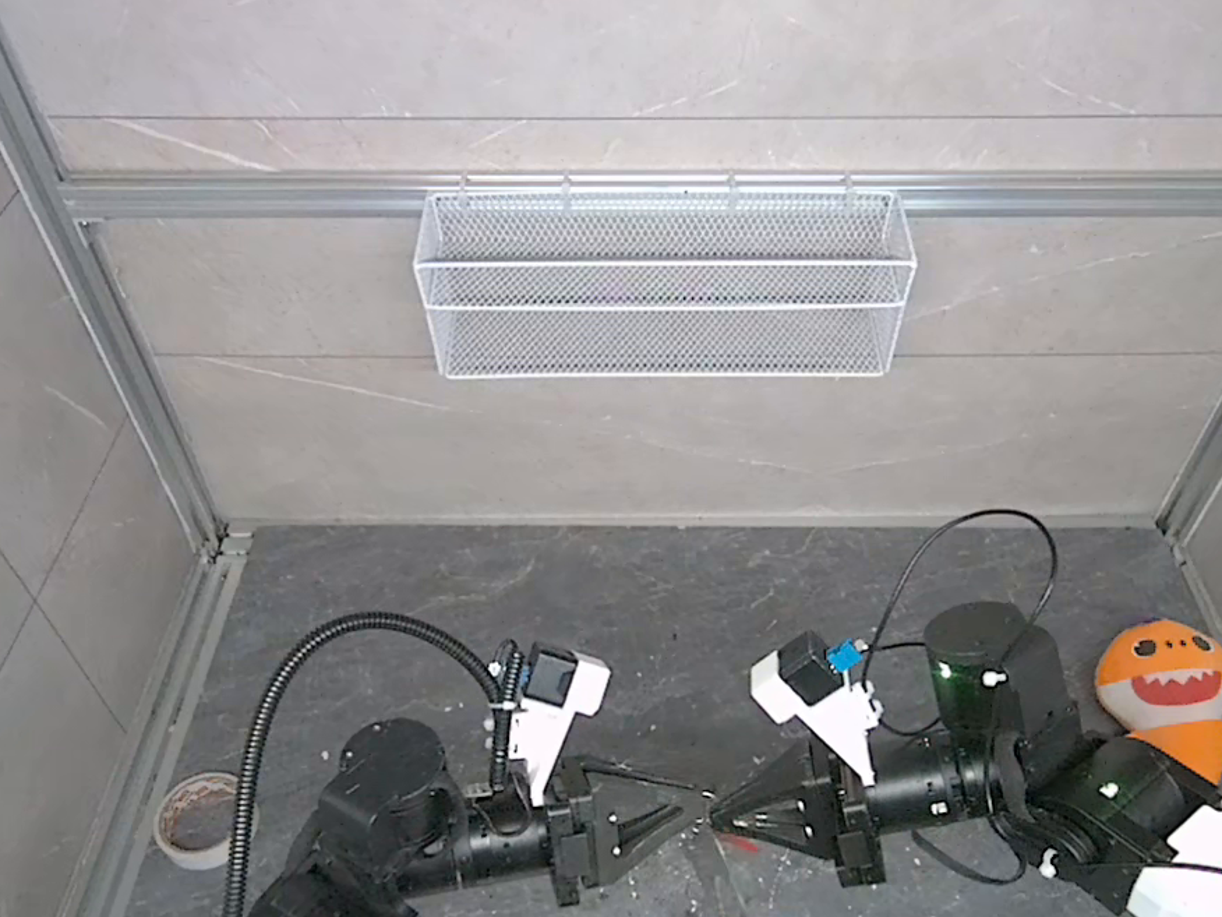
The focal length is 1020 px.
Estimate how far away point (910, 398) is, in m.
1.123
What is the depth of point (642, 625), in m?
1.141
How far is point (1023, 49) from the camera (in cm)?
85.2
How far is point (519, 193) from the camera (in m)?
0.914
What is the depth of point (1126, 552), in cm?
122.3
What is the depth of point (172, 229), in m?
0.974
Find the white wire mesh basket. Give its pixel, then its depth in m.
(825, 295), 0.901 m
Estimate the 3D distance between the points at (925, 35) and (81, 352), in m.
0.846
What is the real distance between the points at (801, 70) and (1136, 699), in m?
0.665
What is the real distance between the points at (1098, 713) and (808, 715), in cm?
58.3
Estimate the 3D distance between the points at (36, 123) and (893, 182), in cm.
75.3
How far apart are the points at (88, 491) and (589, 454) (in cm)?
52.4
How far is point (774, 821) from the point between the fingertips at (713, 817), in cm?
3.9
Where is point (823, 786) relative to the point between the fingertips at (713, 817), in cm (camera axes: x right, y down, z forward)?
6.3, -2.8, -4.7
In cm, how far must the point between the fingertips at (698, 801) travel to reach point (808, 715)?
10.4
